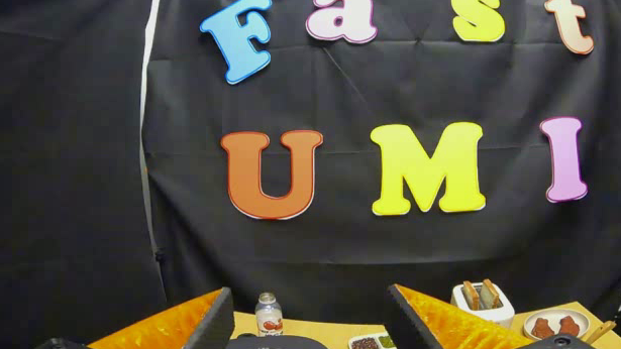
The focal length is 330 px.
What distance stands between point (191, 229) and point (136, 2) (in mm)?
913

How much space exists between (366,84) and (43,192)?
0.980 meters

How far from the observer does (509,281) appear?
798mm

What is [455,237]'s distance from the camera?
0.817 metres

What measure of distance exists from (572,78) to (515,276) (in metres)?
0.738

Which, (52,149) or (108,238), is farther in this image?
(108,238)

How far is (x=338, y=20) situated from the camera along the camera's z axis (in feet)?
2.954

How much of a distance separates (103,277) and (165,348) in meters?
0.994

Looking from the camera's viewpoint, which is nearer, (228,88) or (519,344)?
(519,344)

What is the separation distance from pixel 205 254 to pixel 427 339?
0.981 meters

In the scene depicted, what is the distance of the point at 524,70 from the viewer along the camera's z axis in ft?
2.525

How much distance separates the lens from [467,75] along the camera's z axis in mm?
814

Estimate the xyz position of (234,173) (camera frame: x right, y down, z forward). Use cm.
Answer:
(-23.1, 0.0, 96.4)

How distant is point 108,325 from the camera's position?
2.608 feet

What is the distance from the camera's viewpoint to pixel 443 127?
2.745ft

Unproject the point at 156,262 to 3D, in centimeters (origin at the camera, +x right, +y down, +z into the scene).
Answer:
(-56.0, 37.4, 104.2)

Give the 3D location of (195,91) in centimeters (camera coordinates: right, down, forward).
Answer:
(-38.4, -30.8, 98.8)

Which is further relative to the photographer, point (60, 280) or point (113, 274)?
point (113, 274)

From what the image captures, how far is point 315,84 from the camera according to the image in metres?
0.922

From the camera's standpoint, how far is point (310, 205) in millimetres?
917

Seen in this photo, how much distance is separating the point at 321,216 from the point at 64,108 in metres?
0.823

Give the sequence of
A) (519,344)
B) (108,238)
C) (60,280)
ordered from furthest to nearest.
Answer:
(108,238)
(60,280)
(519,344)

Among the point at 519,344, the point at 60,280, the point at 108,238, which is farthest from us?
the point at 108,238
